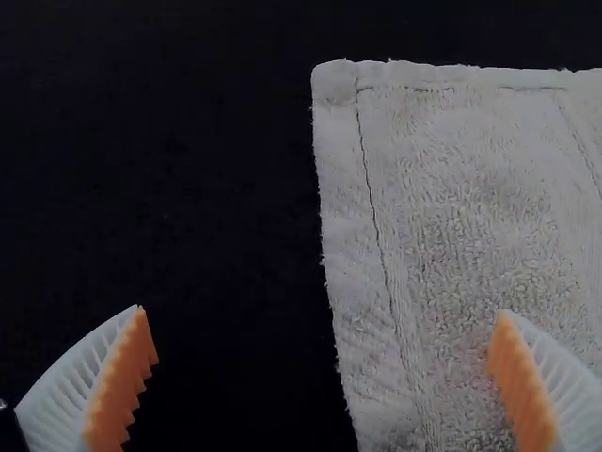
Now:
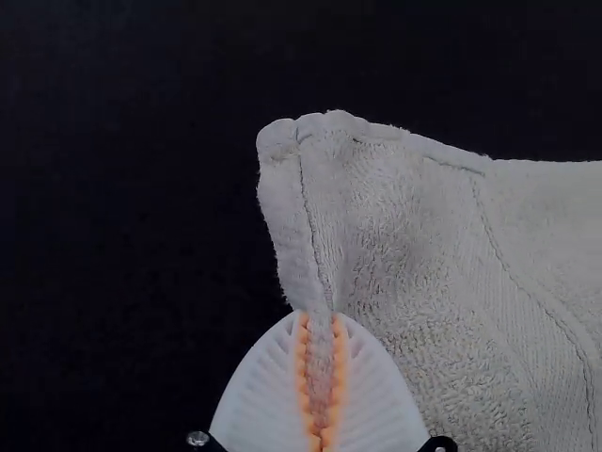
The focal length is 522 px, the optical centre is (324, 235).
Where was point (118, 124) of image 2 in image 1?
out of view
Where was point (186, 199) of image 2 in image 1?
[223, 49]
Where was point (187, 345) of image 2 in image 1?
[202, 213]
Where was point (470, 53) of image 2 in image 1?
out of view
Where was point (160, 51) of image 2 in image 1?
out of view
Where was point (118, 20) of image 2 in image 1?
out of view
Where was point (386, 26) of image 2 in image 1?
out of view
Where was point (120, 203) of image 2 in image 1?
[142, 54]
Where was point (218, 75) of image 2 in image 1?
out of view
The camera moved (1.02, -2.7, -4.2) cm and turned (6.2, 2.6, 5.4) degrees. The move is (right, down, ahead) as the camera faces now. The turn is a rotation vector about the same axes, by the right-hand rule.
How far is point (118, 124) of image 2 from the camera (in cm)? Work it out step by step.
Match in image 1: out of view, so can't triangulate
Estimated depth ≈ 24.3 cm
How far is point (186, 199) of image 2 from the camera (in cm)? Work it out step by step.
Match in image 1: (223, 49)
Lens distortion: too large to triangulate
Estimated depth ≈ 21.3 cm
